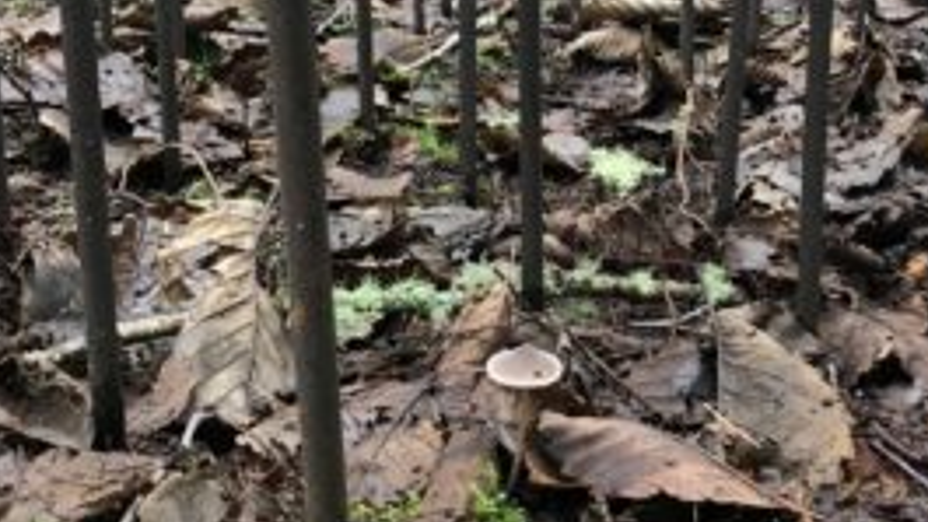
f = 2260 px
Q1. Whats the length of the mushroom
No need to be exact. Don't use digits.
A1. Five centimetres

